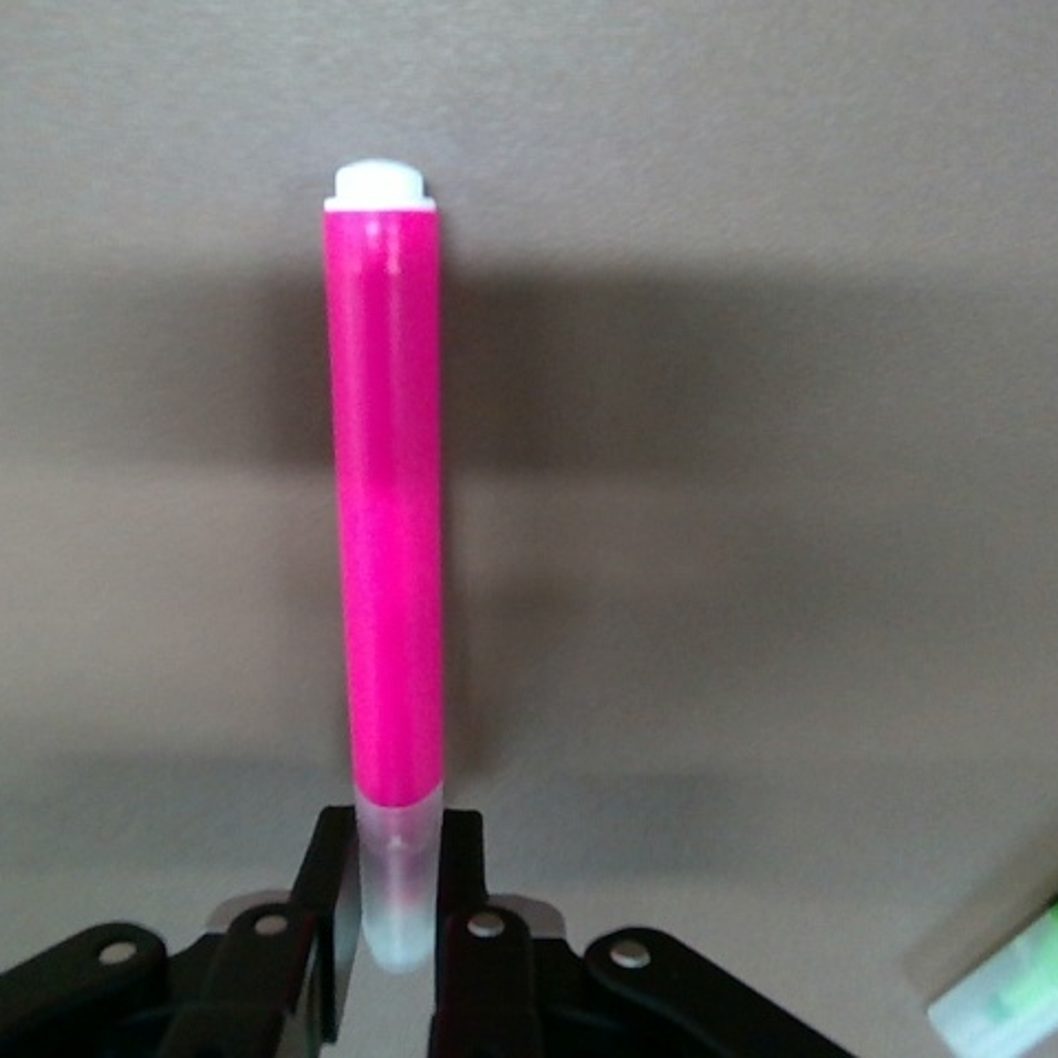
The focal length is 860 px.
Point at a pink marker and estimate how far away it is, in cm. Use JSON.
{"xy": [380, 221], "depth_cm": 10.8}
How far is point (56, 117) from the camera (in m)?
0.12
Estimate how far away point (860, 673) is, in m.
0.15
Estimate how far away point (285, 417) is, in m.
0.14
